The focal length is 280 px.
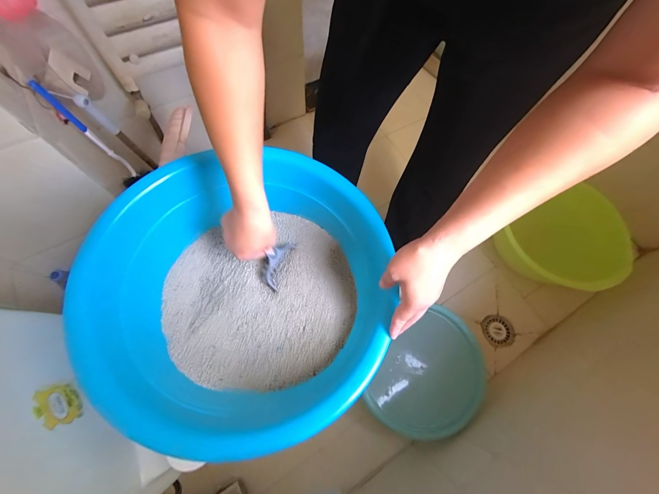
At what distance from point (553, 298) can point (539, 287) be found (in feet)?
0.195

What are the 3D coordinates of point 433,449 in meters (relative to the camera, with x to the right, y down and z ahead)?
(0.310, 0.607, 0.833)

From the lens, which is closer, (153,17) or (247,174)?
(247,174)

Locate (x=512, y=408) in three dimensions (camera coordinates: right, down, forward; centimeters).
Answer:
(52.8, 46.7, 80.2)

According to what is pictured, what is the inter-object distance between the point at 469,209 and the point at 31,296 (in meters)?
1.114

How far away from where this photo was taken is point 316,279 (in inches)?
19.52

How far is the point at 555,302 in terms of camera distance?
3.524 feet

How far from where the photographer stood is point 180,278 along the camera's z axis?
543 mm

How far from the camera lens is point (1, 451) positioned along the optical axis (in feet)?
1.216

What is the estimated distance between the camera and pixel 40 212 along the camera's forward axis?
0.751m

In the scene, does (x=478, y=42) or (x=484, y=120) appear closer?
(x=478, y=42)

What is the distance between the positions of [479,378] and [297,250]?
0.692 m

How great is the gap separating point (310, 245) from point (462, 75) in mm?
422

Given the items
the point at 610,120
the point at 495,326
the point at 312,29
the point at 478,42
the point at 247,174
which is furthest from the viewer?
the point at 312,29

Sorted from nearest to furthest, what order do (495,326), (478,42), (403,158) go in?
(478,42) → (495,326) → (403,158)

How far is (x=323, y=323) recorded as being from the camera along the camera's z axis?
18.42 inches

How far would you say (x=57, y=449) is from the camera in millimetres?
420

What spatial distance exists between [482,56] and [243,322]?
62.8cm

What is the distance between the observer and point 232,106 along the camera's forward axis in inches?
12.64

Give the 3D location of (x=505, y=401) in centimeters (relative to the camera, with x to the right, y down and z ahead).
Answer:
(53.6, 47.0, 84.8)

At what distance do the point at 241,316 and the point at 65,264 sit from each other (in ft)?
2.488

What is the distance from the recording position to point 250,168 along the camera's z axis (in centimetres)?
36.5
